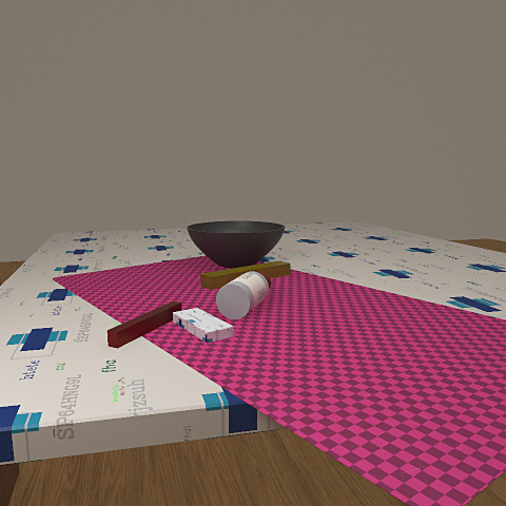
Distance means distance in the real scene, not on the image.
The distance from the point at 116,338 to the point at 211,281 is 0.24 m.
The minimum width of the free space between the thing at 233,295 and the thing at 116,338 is 0.04 m.
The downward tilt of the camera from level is 10 degrees.
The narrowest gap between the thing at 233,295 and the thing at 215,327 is 0.02 m.
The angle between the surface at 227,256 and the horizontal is 45 degrees.
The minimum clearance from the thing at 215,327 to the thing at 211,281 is 0.13 m.
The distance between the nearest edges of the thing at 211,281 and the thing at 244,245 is 0.03 m.
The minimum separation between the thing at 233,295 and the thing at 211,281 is 0.06 m.
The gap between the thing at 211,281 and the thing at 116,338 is 0.12 m.
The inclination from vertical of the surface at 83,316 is 90 degrees.
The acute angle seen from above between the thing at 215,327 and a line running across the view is 54 degrees.
